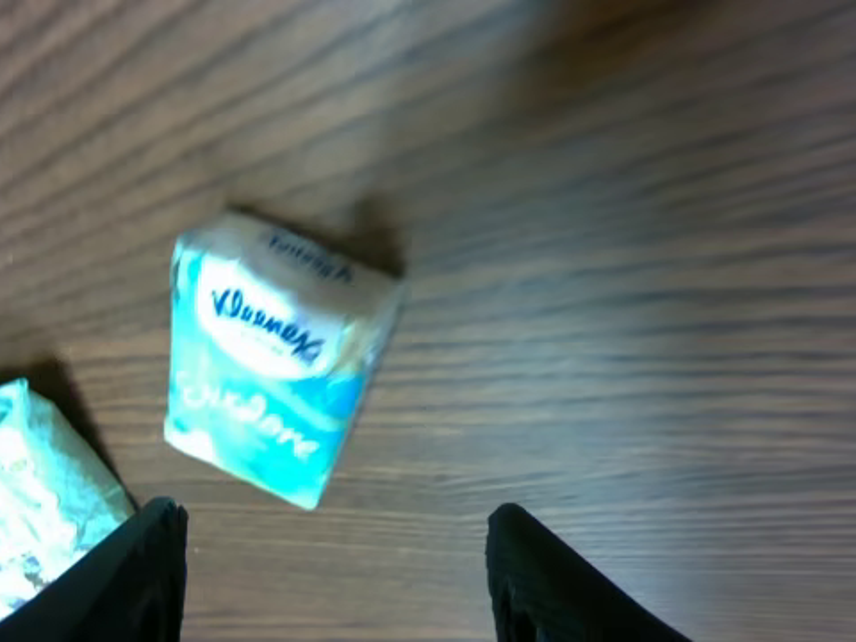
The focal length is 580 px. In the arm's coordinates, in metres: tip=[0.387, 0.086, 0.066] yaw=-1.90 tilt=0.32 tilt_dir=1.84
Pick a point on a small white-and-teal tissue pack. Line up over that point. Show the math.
Small white-and-teal tissue pack: pixel (286, 311)
Where the gripper would land: (423, 301)
Gap right in the image ≈ -0.027 m
Gap up in the image ≈ 0.010 m
Image right, in the arm's axes = (cos(yaw), sin(yaw)) = (cos(-1.90), sin(-1.90)) = (-0.323, -0.946)
Image up, in the arm's axes = (-sin(yaw), cos(yaw)) = (0.946, -0.323)
Move = gap right × image right + gap up × image up = -0.027 × (-0.323, -0.946) + 0.010 × (0.946, -0.323) = (0.018, 0.022) m
New position = tip + move = (0.387, 0.086) + (0.018, 0.022) = (0.405, 0.108) m
Length of the move = √(0.018² + 0.022²) = 0.028 m
Lined up to begin with (within 0.02 m)? 0.028 ≥ 0.02, so no
